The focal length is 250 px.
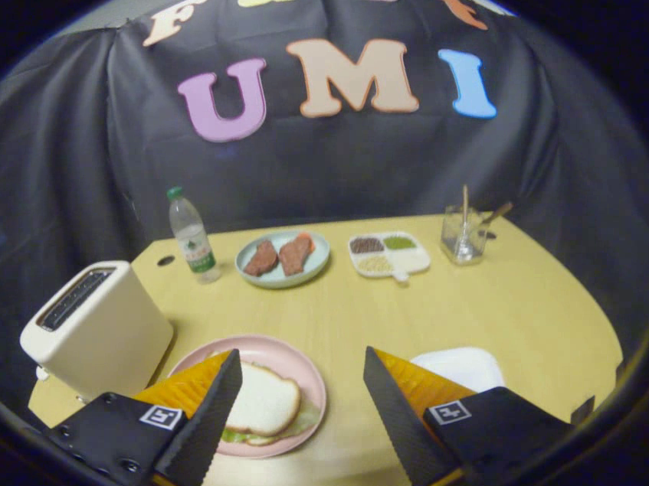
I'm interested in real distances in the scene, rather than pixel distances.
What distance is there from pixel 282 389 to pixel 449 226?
493mm

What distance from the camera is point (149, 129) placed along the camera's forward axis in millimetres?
635

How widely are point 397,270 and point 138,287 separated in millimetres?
452

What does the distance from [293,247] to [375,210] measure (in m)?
0.364

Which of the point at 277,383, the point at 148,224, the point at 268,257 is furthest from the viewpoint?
the point at 148,224

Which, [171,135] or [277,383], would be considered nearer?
[277,383]

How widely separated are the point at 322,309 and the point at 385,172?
0.543 m

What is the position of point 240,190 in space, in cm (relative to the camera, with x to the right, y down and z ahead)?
(-27.5, -20.4, 78.4)

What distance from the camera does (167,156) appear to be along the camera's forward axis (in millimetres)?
699

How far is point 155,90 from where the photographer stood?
1.842ft

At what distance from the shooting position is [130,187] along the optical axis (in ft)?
2.275

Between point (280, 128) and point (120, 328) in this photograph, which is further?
point (280, 128)

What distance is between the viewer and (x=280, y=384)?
0.812 ft

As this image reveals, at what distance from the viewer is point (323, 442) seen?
192 millimetres

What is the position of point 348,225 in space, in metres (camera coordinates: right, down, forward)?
(0.071, -0.060, 0.743)

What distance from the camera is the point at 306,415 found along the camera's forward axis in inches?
8.55

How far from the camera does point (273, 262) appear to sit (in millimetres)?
529

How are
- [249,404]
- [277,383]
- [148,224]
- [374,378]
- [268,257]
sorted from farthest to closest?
[148,224]
[268,257]
[277,383]
[249,404]
[374,378]

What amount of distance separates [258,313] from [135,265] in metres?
0.504

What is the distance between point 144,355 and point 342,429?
296mm

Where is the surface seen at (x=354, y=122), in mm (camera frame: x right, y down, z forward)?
(94, -413, 665)

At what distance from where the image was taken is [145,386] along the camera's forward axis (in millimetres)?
238

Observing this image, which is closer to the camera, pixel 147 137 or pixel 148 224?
pixel 147 137
